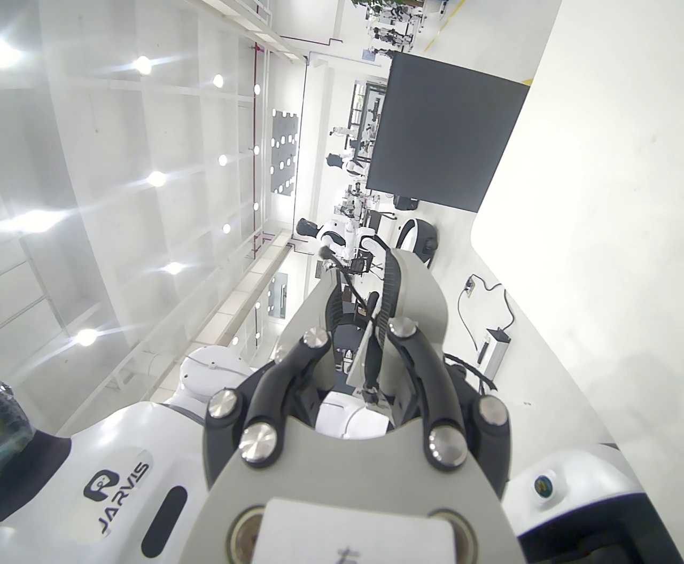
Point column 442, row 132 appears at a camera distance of 54.6 in.
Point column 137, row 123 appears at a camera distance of 143.2 in.
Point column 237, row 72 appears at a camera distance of 209.9 in.
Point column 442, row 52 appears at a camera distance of 150.2 in.
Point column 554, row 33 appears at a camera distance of 15.7 in.
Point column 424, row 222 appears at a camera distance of 109.6 in.
